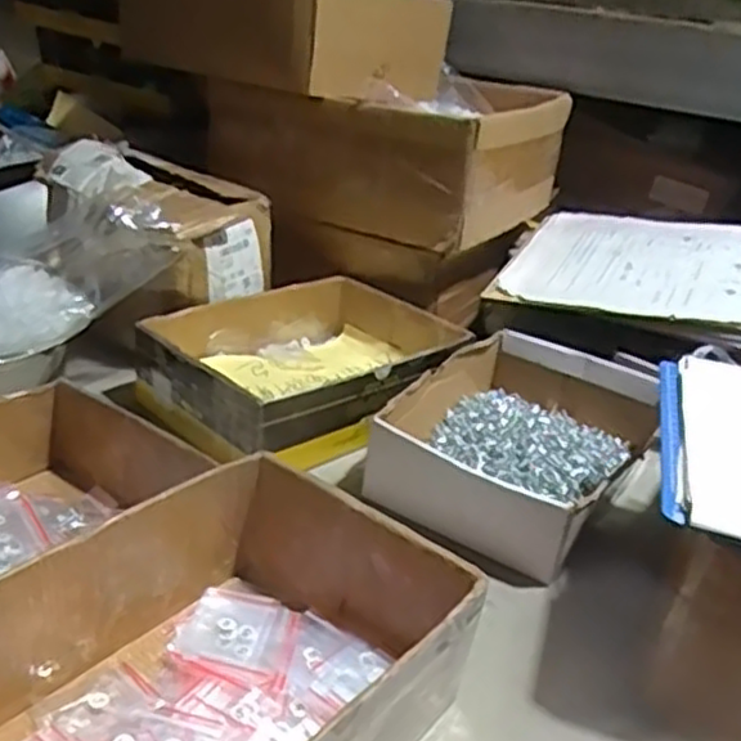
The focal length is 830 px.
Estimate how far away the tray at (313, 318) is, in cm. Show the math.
Edge pixels: (142, 402), (467, 330)
Actual size ≈ 29.2 cm
Size in pixels = √((467 − 142)² + (402 − 330)²) = 333 px
Distance = focal length × actual size / size in pixels = 830 × 29.2 / 333 = 72.8 cm
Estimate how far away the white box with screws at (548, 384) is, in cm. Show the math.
Edge pixels: (376, 414), (590, 514)
Actual size ≈ 18.8 cm
Size in pixels = √((590 − 376)² + (514 − 414)²) = 236 px
Distance = focal length × actual size / size in pixels = 830 × 18.8 / 236 = 66.1 cm
